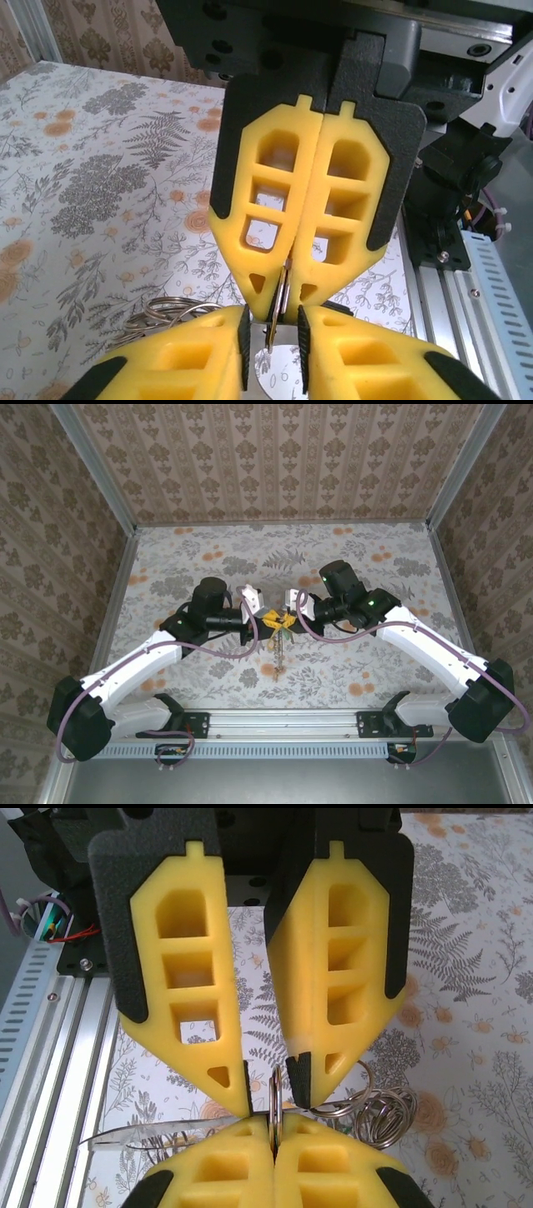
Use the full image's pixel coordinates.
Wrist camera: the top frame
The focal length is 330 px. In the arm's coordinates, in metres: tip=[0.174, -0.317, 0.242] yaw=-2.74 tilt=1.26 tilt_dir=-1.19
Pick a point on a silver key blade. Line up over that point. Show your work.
Silver key blade: pixel (272, 331)
Spot straight below the gripper: (275, 319)
Gap right in the picture ~ -0.001 m
Gap up in the picture ~ -0.002 m
Picture right, in the arm's axes = (cos(yaw), sin(yaw)) = (cos(-2.74), sin(-2.74)) = (-0.920, -0.391)
Picture up, in the arm's axes = (-sin(yaw), cos(yaw)) = (0.391, -0.920)
Move = gap right * picture right + gap up * picture up = -0.001 * (-0.920, -0.391) + (-0.002) * (0.391, -0.920) = (0.000, 0.002) m
Target = tip + move = (0.174, -0.317) + (0.000, 0.002) = (0.174, -0.315) m
Distance to move = sqrt(0.000**2 + 0.002**2) = 0.002 m
Lined up before the move (within 0.02 m)? 0.002 < 0.02, so yes
